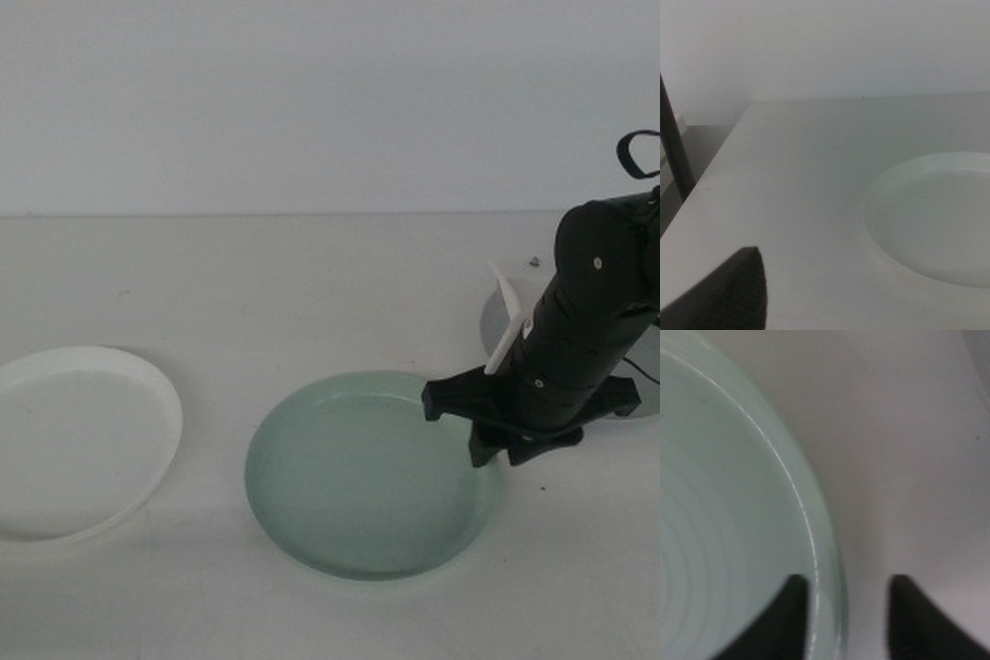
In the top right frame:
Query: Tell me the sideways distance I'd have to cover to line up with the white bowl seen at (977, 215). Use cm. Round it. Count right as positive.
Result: 9
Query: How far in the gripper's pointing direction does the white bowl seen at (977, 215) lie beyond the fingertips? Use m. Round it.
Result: 0.24
